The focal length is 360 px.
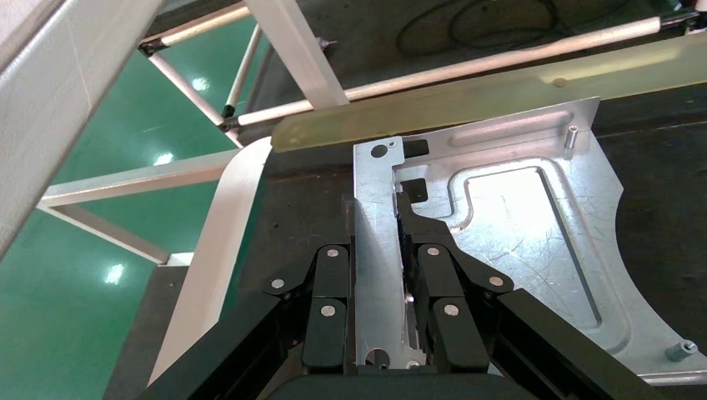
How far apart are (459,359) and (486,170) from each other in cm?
13.7

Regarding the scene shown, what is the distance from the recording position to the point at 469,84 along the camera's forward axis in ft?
0.903

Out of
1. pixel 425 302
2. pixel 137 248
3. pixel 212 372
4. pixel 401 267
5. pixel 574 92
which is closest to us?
pixel 212 372

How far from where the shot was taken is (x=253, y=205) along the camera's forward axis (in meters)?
0.305

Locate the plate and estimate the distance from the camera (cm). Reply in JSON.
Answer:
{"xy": [517, 234], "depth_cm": 17.3}

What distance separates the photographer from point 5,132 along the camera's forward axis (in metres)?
0.120

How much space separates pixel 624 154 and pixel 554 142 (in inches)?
1.87

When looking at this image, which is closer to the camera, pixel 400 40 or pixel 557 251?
pixel 557 251

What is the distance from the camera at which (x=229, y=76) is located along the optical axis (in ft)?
4.361

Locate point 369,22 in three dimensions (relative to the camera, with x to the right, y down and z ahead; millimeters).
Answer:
(45, -543, 1074)

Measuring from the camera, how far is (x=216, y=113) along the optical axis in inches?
38.63

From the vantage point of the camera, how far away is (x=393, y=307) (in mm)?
126

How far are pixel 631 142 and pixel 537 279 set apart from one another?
114 millimetres

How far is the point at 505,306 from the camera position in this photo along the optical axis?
0.097 m

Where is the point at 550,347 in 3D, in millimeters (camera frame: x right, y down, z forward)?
(46, 33, 84)

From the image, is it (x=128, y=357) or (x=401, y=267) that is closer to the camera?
(x=401, y=267)

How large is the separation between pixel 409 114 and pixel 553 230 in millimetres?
148

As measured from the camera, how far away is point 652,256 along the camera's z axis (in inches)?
6.85
